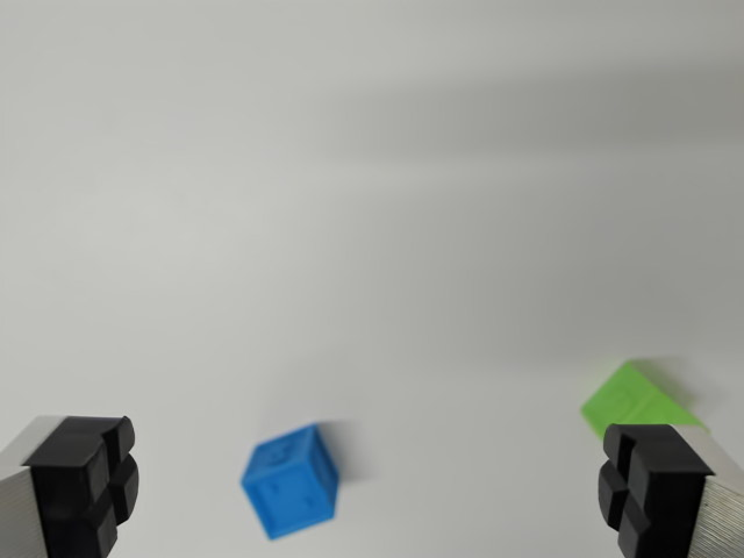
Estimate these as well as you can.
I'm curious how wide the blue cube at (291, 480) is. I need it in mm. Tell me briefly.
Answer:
Somewhere near 70 mm.
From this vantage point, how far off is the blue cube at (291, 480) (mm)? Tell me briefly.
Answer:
That's 433 mm.
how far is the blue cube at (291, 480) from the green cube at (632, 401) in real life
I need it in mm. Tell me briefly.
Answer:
Looks like 249 mm.
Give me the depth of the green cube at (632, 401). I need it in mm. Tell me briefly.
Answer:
It's 410 mm away.
